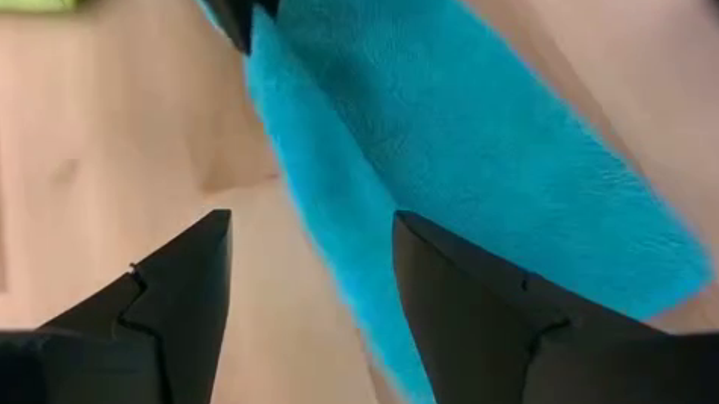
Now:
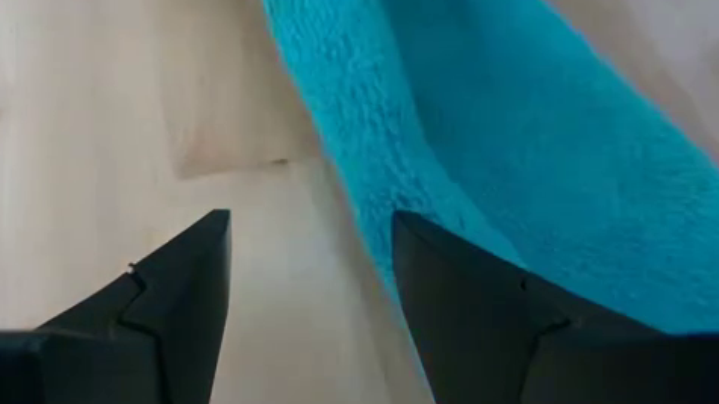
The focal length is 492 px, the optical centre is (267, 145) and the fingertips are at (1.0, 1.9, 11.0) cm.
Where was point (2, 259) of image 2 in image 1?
[95, 265]
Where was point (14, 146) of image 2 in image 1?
[93, 186]
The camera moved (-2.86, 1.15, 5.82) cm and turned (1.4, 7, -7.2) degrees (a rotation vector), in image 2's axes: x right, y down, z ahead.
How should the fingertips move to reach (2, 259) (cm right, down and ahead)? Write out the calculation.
Same point in image 1: (95, 265)
Lens distortion: small
Without the rotation = (95, 265) rotated by (-1.4, -7, 7.2) degrees = (7, 257)
Disparity in x = 7 - 2 = 5 px, too small to triangulate
Estimated depth: about 13.2 cm
Right of the camera = (x - centre x) * depth / focal length = (2 - 267) * 13.2 / 492 = -7.1 cm
Down from the camera = (y - centre y) * depth / focal length = (259 - 145) * 13.2 / 492 = 3.1 cm
Offset = (right, down, depth) - fingertips = (-7.1, 3.1, 13.2) - (1.0, 1.9, 11.0) = (-8.1, 1.2, 2.2) cm
Between the fingers? no
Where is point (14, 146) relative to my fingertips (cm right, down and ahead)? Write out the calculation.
Same point in image 1: (93, 186)
Lens distortion: small
Without the rotation = (93, 186) rotated by (-1.4, -7, 7.2) degrees = (17, 173)
Disparity in y = 173 - 146 = 27 px
Pixels from centre = 173 - 145 = 28 px
Depth = (focal length * move down - pixels from centre * move ahead) / disparity = (492 * 1.15 - 28 * 5.82) / 27 = (565.8 - 162.96) / 27 = 402.84 / 27 = 14.9 cm
Right of the camera = (x - centre x) * depth / focal length = (14 - 267) * 14.9 / 492 = -7.7 cm
Down from the camera = (y - centre y) * depth / focal length = (146 - 145) * 14.9 / 492 = 0.0 cm
Offset = (right, down, depth) - fingertips = (-7.7, 0.0, 14.9) - (1.0, 1.9, 11.0) = (-8.7, -1.9, 3.9) cm
Between the fingers? no
